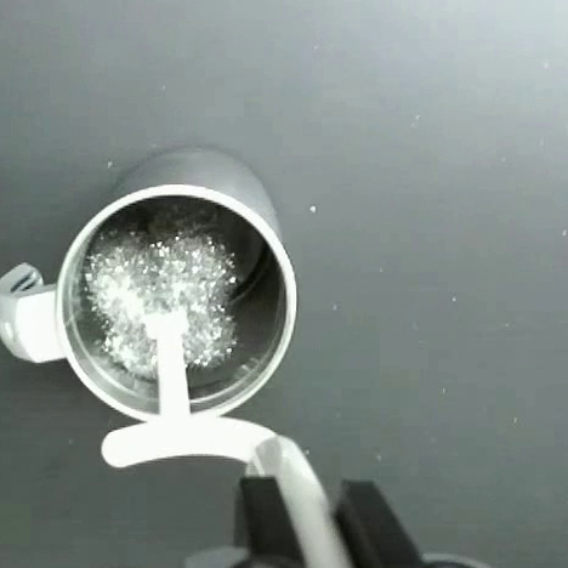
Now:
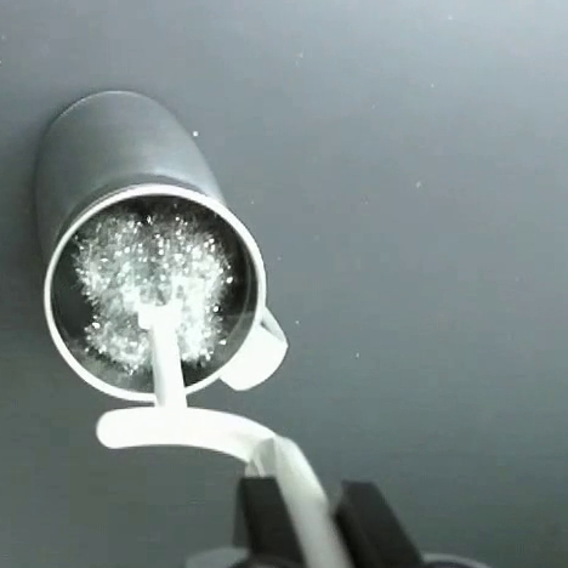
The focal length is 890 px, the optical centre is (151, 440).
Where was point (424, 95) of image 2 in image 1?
[559, 136]
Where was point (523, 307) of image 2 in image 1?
out of view
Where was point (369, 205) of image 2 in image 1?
[510, 259]
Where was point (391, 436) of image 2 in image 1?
[564, 506]
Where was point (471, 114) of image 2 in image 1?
out of view
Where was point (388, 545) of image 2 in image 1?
on the gripper
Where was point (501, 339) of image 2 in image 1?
out of view
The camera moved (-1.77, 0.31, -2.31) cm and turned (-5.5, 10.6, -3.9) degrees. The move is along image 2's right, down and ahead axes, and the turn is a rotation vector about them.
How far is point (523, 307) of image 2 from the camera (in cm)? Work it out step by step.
Match in image 1: out of view, so can't triangulate
Estimated depth ≈ 60.3 cm
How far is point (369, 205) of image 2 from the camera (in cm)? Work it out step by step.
Match in image 1: (510, 259)
Lens distortion: small
Without the rotation = (510, 259) rotated by (5.5, -10.6, 3.9) degrees = (349, 200)
Disparity in x = 349 − 369 = -20 px
Pixels from centre = 349 − 151 = 198 px
Depth = (focal length × move right − pixels from centre × move ahead) / disparity = (890 × (-1.77) − 198 × (-2.31)) / (-20) = (-1575.3 − (-457.38)) / (-20) = -1117.92 / (-20) = 55.9 cm
